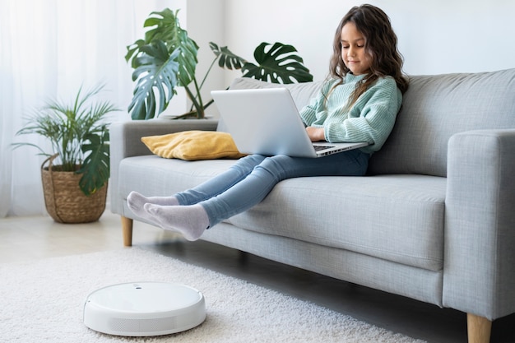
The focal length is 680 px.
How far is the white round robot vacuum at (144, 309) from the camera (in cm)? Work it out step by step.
Edges: (82, 309), (206, 309)
True size ≈ 33.9 cm
Size in the image = 206 − 82 = 124 px
Depth = focal length × true size / size in the image = 680 × 33.9 / 124 = 185.9 cm
